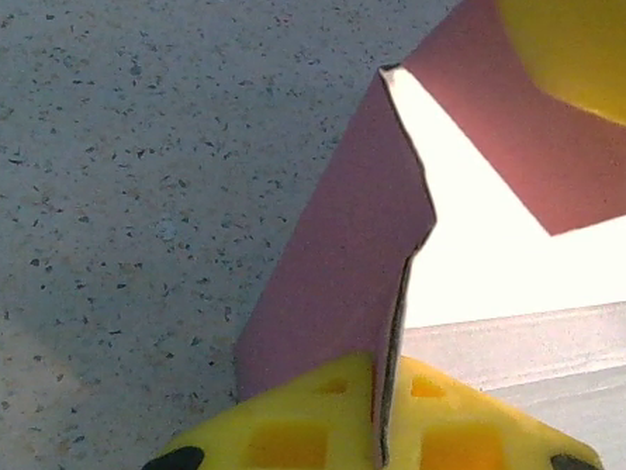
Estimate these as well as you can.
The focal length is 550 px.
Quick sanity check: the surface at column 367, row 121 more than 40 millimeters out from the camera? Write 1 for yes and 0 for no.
1
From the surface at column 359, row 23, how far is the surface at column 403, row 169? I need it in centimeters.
About 23.0 centimeters, straight-line.
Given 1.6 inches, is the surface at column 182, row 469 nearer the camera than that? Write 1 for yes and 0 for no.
0
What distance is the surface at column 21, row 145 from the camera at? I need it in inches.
Roughly 7.7 inches from the viewpoint.
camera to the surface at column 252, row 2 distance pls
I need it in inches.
Its depth is about 10.2 inches.
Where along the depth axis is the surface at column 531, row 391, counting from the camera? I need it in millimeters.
190 millimeters from the camera.
